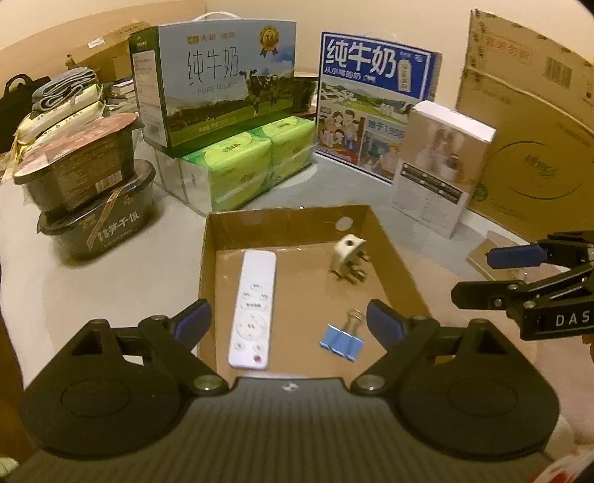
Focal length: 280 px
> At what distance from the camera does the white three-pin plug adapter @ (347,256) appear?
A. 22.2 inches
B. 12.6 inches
B.
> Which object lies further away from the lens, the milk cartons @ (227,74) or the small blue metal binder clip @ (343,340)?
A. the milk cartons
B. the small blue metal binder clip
A.
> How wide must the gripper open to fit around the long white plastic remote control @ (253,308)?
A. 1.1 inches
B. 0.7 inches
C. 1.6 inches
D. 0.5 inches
C.
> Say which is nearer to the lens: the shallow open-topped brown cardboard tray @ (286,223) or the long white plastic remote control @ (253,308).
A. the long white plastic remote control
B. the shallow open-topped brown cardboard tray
A.
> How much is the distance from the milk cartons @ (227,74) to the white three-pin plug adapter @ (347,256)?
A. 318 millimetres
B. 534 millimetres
A.
